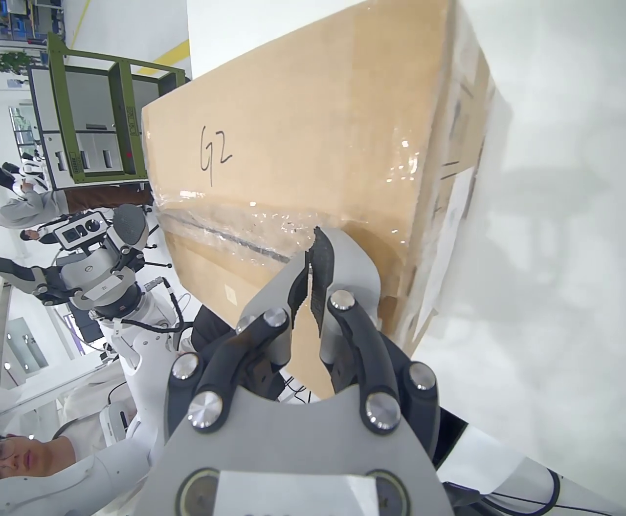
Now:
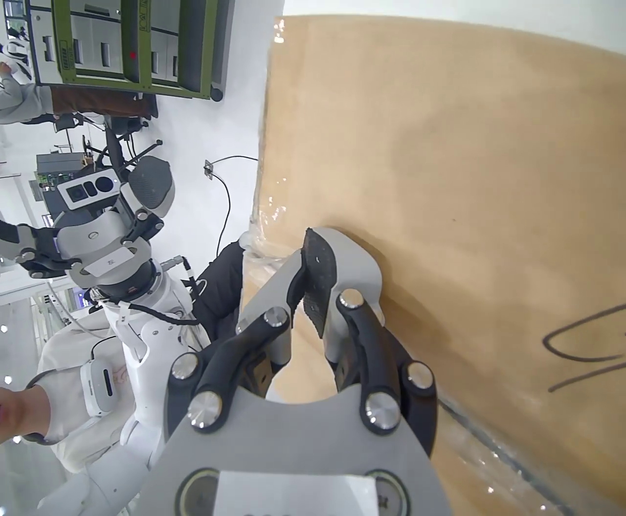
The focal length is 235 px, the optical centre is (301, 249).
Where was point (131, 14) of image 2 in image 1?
[123, 125]
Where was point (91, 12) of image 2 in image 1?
[91, 129]
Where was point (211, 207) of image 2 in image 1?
hidden
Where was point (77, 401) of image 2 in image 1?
[98, 444]
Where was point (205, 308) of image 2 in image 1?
[205, 341]
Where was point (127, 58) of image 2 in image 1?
[125, 158]
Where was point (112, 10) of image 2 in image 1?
[108, 125]
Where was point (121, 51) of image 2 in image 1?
[119, 154]
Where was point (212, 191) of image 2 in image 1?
hidden
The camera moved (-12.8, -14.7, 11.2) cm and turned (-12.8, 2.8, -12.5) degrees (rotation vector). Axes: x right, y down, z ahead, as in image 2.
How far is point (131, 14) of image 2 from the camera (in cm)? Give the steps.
Match in image 1: (123, 125)
Lens distortion: too large to triangulate
Depth ≈ 98.9 cm
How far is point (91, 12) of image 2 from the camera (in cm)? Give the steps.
Match in image 1: (91, 129)
Lens distortion: too large to triangulate
Depth ≈ 99.5 cm
